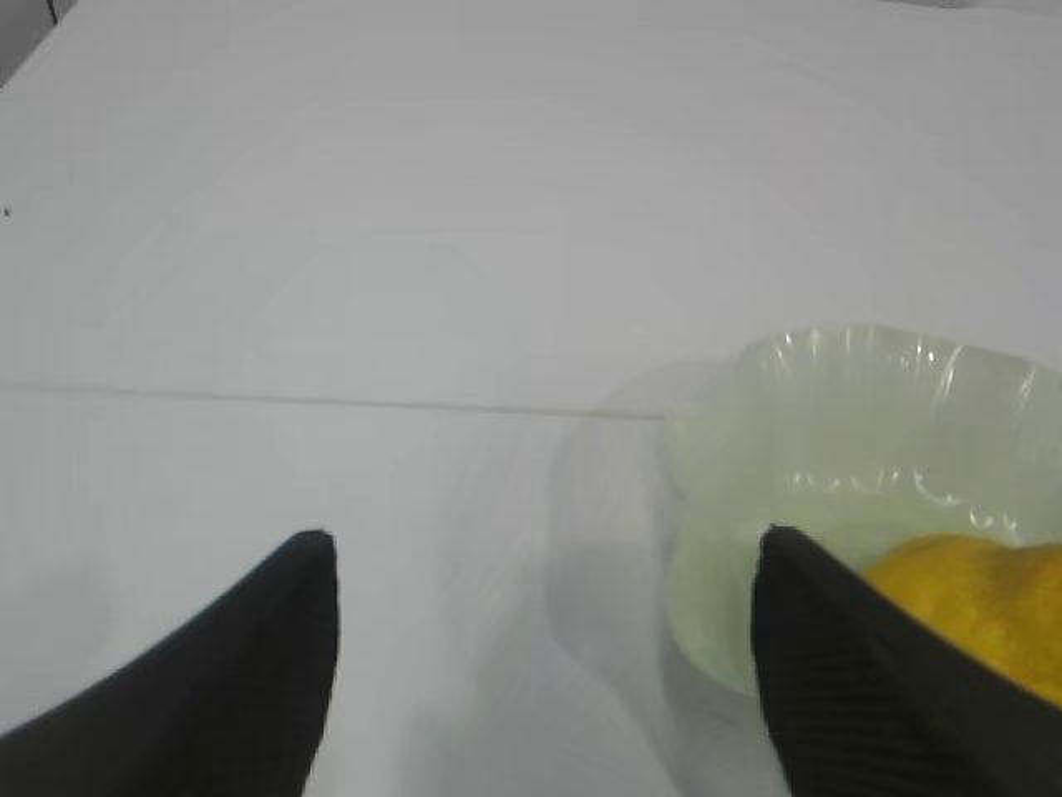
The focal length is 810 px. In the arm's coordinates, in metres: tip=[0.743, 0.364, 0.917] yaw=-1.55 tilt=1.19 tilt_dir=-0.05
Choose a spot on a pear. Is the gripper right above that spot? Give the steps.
Pear: at (978, 596)
Going straight down, the gripper lands: below the image
Error right in the image ≈ 0.142 m
Error up in the image ≈ 0.064 m
Image right, in the arm's axes = (cos(yaw), sin(yaw)) = (cos(-1.55), sin(-1.55)) = (0.021, -1.000)
Image up, in the arm's axes = (-sin(yaw), cos(yaw)) = (1.000, 0.021)
Move = error right · image right + error up · image up = 0.142 · (0.021, -1.000) + 0.064 · (1.000, 0.021) = (0.067, -0.141) m
New position = tip + move = (0.743, 0.364) + (0.067, -0.141) = (0.810, 0.223) m
Distance to move = √(0.067² + (-0.141)²) = 0.156 m
Lined up (within 0.02 m)? 0.156 ≥ 0.02, so no
